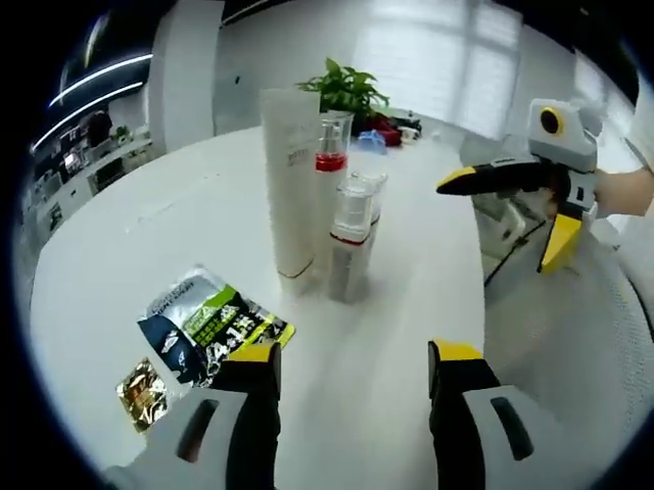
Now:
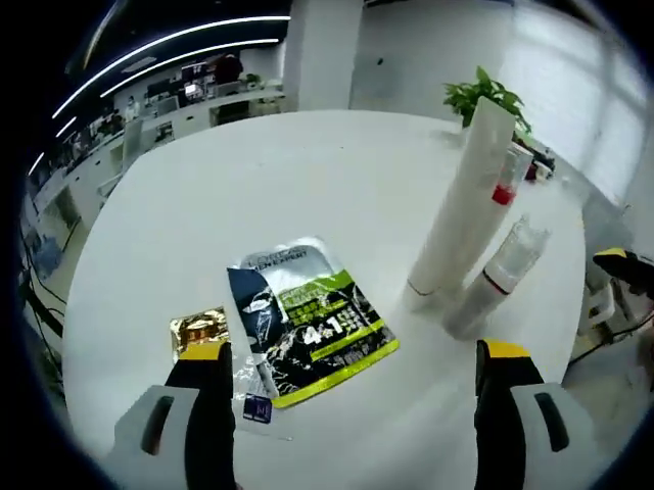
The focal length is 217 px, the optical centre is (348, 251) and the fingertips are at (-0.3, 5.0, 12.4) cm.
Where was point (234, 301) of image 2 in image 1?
[152, 347]
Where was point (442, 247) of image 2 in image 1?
[286, 228]
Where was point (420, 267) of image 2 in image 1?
[279, 255]
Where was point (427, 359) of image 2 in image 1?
[326, 330]
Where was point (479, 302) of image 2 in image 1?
[342, 262]
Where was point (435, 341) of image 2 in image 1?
[327, 313]
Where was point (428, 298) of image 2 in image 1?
[305, 278]
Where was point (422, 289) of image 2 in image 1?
[290, 272]
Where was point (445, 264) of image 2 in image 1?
[297, 243]
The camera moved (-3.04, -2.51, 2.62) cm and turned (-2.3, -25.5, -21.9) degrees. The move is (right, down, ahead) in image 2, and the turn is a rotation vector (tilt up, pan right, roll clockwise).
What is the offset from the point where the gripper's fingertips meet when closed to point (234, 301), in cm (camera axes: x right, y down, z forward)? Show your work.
In image 1: (152, 347)
Lens distortion: too large to triangulate
Depth by eye: about 18.7 cm
Right of the camera: about -11.2 cm
Down from the camera: about 4.9 cm
From the fingertips = (right, down, depth) - fingertips = (-11.2, 4.9, 18.7) - (-0.3, 5.0, 12.4) = (-10.9, -0.1, 6.3) cm
Between the fingers? no
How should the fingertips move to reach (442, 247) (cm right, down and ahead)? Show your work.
In image 1: (286, 228)
Lens distortion: too large to triangulate
Depth by eye: about 14.0 cm
Right of the camera: about 6.6 cm
Down from the camera: about -0.3 cm
From the fingertips = (right, down, depth) - fingertips = (6.6, -0.3, 14.0) - (-0.3, 5.0, 12.4) = (6.9, -5.3, 1.6) cm
Between the fingers? no
